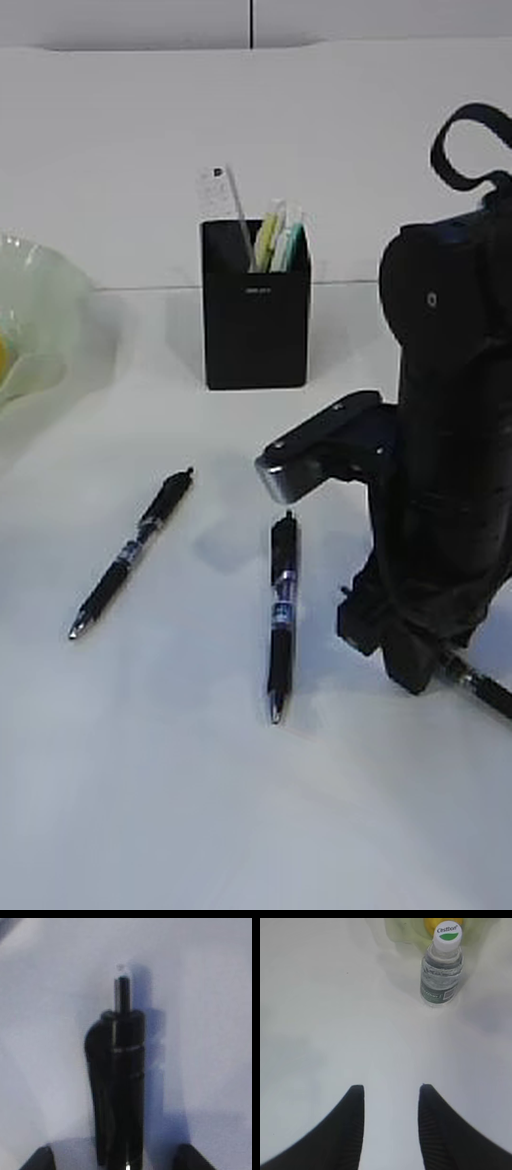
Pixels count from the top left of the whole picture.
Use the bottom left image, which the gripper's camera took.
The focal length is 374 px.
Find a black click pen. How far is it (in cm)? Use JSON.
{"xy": [117, 1139], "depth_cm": 10.5}
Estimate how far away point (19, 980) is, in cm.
9.9
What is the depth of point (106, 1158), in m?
0.11
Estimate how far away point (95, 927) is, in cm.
9.3
